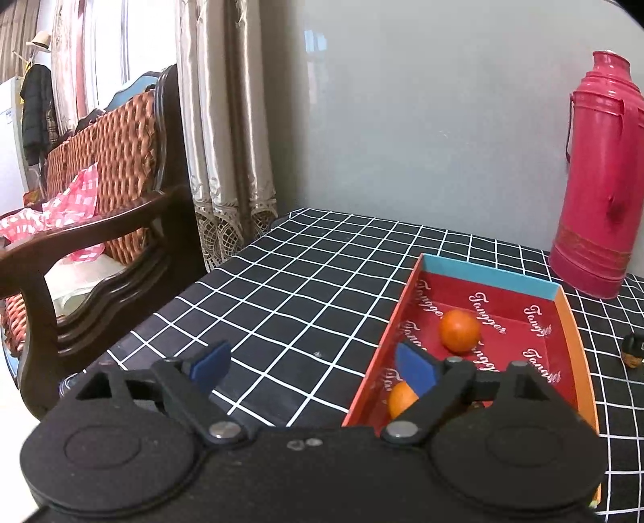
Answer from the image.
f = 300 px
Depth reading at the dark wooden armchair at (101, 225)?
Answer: 0.460 m
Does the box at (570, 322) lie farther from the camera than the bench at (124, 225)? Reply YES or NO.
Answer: NO
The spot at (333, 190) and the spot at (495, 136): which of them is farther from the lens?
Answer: the spot at (333, 190)
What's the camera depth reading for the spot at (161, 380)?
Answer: 0.077 m
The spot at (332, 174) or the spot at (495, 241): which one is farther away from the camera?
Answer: the spot at (332, 174)
